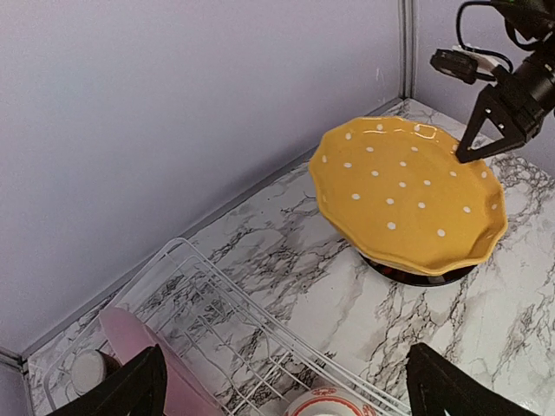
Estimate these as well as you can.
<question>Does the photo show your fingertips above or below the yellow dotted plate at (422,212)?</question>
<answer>below</answer>
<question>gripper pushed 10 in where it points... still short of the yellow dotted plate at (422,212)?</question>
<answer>no</answer>
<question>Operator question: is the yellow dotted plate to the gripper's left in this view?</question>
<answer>no</answer>
